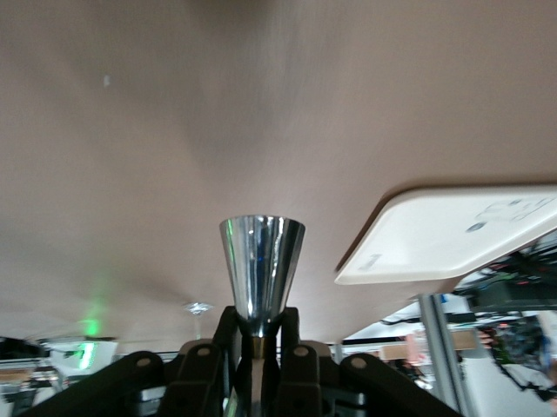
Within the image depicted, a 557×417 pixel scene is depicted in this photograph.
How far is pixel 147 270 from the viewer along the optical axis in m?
0.49

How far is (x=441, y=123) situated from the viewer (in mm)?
231

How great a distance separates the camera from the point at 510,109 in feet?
0.73

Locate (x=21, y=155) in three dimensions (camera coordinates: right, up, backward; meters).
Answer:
(-0.183, 0.040, -0.235)

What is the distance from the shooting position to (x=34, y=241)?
1.212 feet

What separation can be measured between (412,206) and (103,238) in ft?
1.09

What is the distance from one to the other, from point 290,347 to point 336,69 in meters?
0.14

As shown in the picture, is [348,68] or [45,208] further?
[45,208]

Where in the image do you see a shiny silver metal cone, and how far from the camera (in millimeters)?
[260, 274], 139 millimeters

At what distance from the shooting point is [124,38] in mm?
161

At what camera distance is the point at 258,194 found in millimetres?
306

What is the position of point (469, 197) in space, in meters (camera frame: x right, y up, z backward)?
(0.180, 0.014, -0.320)

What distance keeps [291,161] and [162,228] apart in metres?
0.18

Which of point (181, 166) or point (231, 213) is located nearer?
point (181, 166)

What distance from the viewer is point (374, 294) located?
0.75 meters

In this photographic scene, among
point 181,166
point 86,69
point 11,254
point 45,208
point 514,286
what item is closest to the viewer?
point 86,69

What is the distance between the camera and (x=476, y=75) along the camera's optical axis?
19.4 centimetres

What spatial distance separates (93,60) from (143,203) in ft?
0.52
